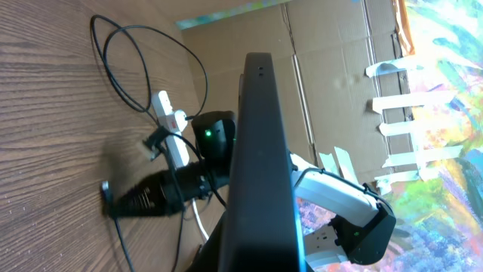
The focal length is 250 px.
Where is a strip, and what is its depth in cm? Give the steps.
Location: (430, 97)
Endpoints: (372, 106), (453, 96)
Size in pixels = √((453 − 372)² + (106 − 96)²) = 82 px
Physical size ≈ 32.3 cm
Distance = focal length × physical size ÷ size in pixels = 250 × 32.3 ÷ 82 = 98.5 cm
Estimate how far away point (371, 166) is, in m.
1.044
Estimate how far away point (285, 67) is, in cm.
101.4
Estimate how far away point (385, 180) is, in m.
1.048
